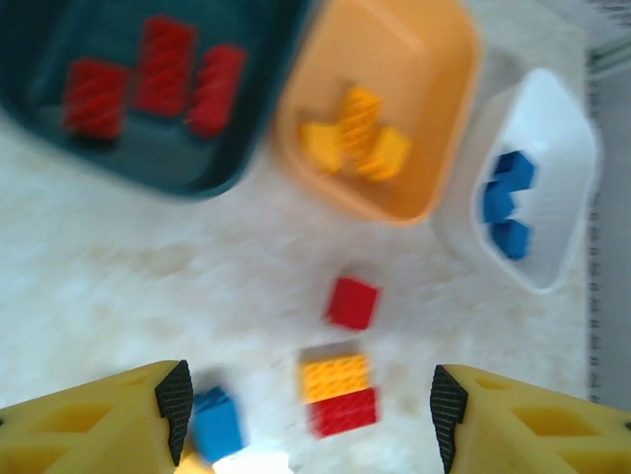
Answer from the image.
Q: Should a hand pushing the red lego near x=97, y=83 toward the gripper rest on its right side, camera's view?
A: no
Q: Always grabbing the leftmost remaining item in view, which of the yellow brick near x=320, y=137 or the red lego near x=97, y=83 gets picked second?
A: the yellow brick
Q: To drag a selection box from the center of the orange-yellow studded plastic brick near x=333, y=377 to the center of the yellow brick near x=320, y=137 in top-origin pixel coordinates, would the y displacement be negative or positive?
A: negative
